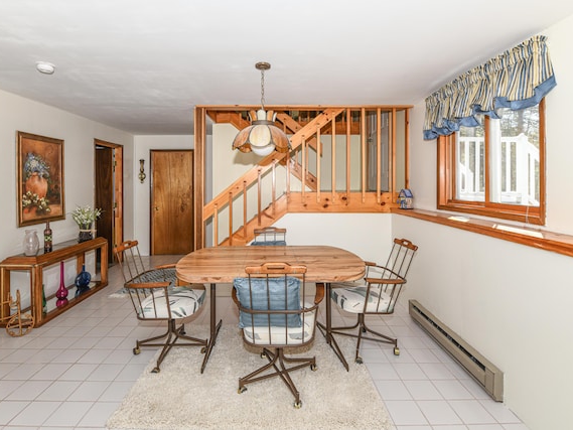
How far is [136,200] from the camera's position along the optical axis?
22.4ft

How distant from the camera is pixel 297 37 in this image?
7.82 ft

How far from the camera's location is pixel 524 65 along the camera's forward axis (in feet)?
7.86

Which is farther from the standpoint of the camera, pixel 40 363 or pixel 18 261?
pixel 18 261

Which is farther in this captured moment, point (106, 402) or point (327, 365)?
point (327, 365)

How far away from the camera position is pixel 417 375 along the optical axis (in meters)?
2.64

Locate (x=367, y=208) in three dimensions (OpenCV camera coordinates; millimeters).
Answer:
(1011, -77, 4572)

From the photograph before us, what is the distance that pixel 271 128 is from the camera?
2.81 meters

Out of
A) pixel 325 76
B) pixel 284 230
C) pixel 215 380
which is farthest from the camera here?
pixel 284 230

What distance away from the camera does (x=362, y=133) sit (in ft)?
14.4

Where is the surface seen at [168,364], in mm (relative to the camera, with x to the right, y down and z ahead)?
(-912, 1151, 2757)

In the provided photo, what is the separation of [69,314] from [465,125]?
4341mm

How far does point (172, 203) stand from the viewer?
6902 millimetres

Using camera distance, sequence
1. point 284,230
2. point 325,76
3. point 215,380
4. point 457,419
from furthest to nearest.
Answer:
1. point 284,230
2. point 325,76
3. point 215,380
4. point 457,419

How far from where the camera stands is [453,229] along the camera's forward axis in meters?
3.02

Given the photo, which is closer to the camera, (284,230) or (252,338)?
(252,338)

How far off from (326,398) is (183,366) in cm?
112

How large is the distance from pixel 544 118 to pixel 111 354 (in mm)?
3590

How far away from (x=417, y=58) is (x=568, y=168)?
4.28 ft

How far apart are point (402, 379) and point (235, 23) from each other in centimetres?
262

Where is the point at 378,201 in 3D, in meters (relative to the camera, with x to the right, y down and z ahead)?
(1.15, -0.17, 4.57)

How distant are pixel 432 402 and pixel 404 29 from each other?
2.36m

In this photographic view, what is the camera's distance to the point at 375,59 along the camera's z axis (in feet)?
9.25
